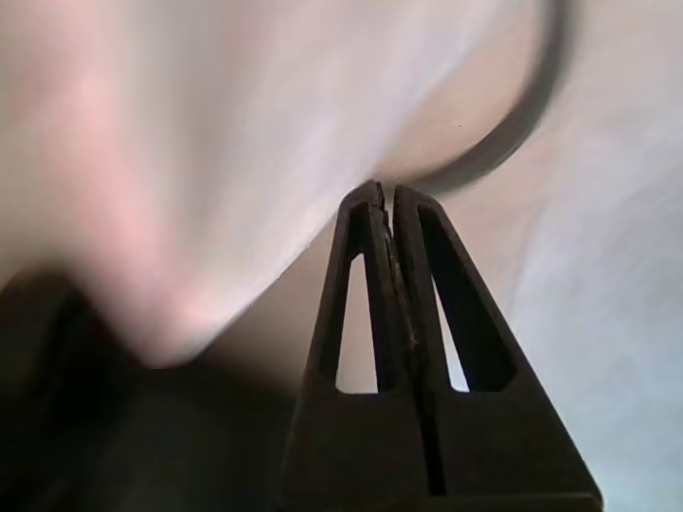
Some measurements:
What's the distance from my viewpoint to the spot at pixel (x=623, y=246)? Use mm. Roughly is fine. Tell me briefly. 483 millimetres, roughly.
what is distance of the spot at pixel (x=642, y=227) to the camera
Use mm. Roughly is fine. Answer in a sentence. Its depth is about 469 millimetres.
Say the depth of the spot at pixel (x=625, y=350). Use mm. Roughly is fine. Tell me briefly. Somewhere near 576 millimetres.
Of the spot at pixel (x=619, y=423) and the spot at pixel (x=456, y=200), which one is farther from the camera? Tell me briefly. The spot at pixel (x=619, y=423).
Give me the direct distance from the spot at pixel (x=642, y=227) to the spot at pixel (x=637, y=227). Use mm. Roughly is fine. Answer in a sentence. I get 4 millimetres.
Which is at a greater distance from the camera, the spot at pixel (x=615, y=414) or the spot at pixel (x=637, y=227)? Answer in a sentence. My answer is the spot at pixel (x=615, y=414).
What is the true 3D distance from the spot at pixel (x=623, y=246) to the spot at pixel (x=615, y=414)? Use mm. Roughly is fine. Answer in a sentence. The distance is about 255 millimetres.
